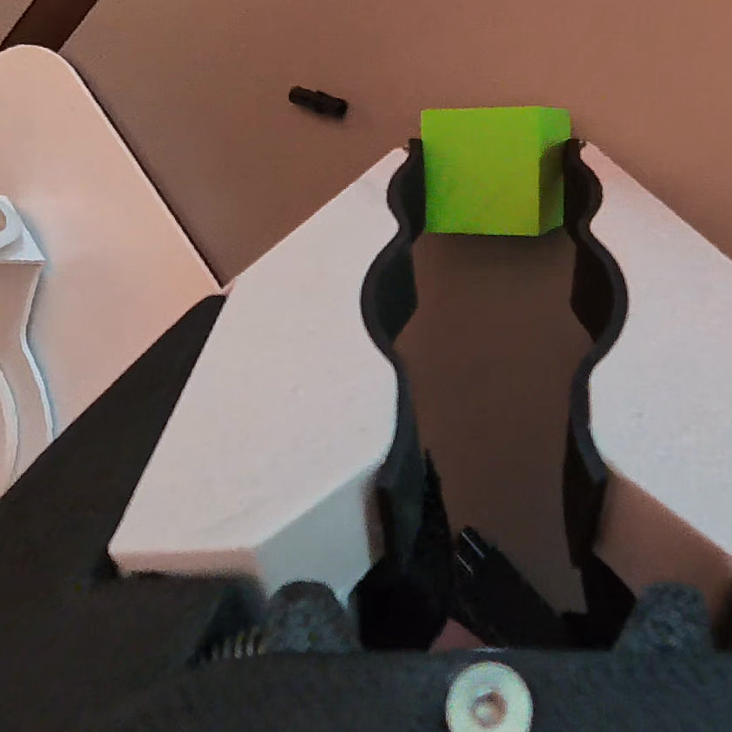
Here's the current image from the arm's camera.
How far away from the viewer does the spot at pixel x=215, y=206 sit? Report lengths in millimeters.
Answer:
213
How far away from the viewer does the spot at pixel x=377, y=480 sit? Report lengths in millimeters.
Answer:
74
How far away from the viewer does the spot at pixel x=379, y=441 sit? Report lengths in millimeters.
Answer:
77
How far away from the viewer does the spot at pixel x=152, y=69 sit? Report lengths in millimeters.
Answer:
214
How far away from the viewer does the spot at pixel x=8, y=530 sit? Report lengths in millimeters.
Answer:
77
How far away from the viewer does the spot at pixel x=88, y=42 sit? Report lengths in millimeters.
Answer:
225
